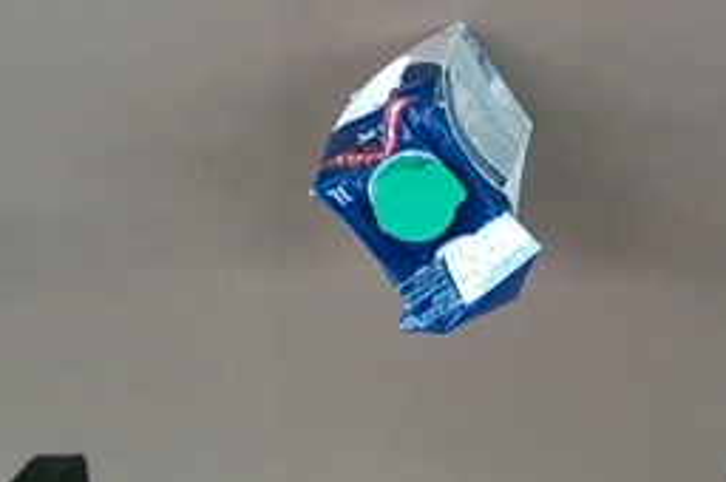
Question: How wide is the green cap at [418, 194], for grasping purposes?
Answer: Something like 3.3 cm.

